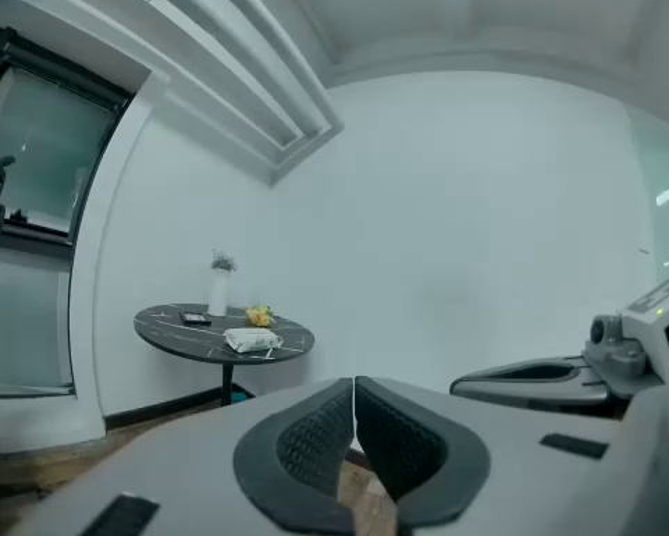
Please compute the straight-line distance between the spot at pixel <399, 213> and the spot at pixel <285, 273>. I need it in cm. Digits only.
Answer: 77.0
Out of the spot at pixel <231, 121> and the spot at pixel <502, 400>, which is closer in?
Answer: spot at pixel <502, 400>
how far away is the spot at pixel <420, 361> from the camera in this shot
I need it in cm. Digits only.
Answer: 84.4
